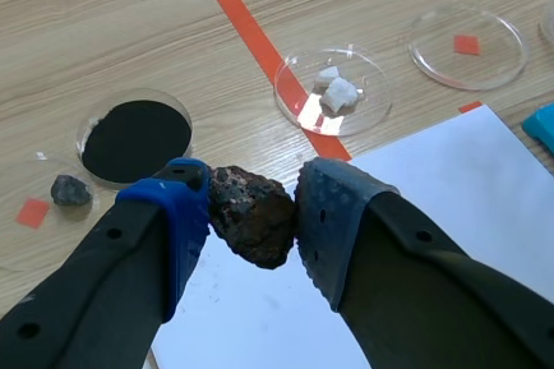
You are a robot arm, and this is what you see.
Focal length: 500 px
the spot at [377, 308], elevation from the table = 7.7 inches.
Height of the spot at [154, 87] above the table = 0.0 inches.
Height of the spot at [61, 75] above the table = 0.0 inches.
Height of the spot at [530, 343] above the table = 9.2 inches.
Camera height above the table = 12.1 inches.
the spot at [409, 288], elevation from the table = 8.3 inches.
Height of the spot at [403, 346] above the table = 7.9 inches.
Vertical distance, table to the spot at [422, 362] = 8.1 inches.
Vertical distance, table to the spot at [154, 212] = 8.3 inches.
